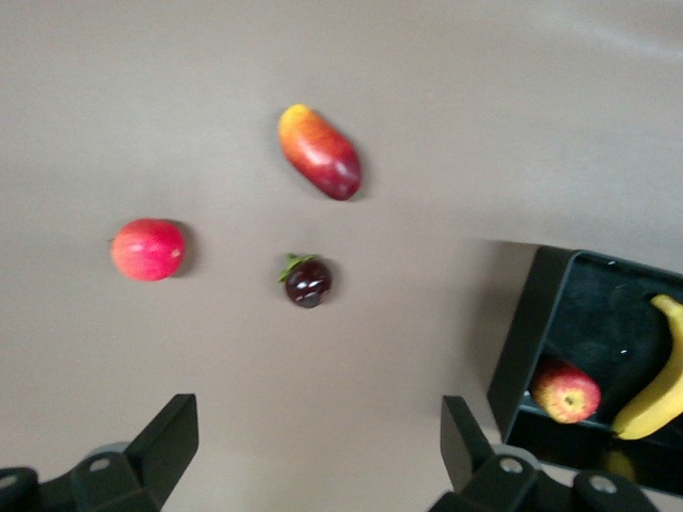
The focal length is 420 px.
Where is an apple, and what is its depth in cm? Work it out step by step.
Position in the image: (562, 389)
Endpoints: (544, 410), (583, 371)
Span in the image = √((583 − 544)² + (410 − 371)²) = 55 px
Physical span ≈ 6.6 cm
Distance from the camera = focal length × physical span ÷ span in the image = 420 × 6.6 ÷ 55 = 50.4 cm
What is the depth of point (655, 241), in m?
0.51
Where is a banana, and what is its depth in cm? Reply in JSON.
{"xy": [655, 405], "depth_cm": 50.6}
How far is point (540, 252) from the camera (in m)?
0.50
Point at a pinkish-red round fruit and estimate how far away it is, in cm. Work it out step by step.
Position in the image: (147, 248)
Endpoints: (147, 219), (147, 281)
Span in the image = 281 − 219 = 62 px
Physical span ≈ 7.3 cm
Distance from the camera = focal length × physical span ÷ span in the image = 420 × 7.3 ÷ 62 = 49.5 cm
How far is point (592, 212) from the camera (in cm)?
50.6
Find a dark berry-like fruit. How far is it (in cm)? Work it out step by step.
Position in the image: (306, 276)
Endpoints: (296, 303), (315, 256)
Span in the image = √((315 − 296)² + (303 − 256)²) = 51 px
Physical span ≈ 6.1 cm
Distance from the camera = focal length × physical span ÷ span in the image = 420 × 6.1 ÷ 51 = 50.2 cm
